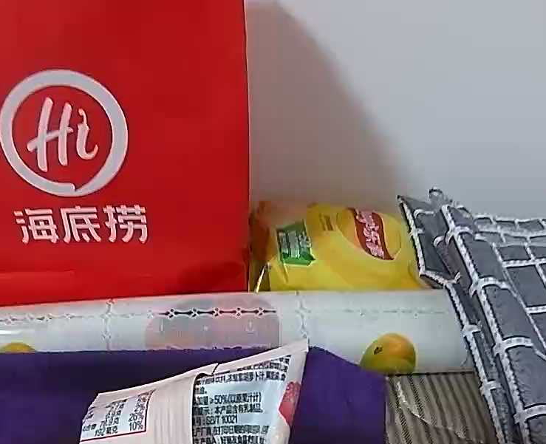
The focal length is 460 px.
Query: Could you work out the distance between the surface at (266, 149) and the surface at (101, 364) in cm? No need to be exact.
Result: Roughly 24 centimetres in a straight line.
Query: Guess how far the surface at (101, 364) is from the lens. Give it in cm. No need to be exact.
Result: It's 25 centimetres away.
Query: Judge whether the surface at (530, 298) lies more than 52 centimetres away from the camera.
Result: Nope.
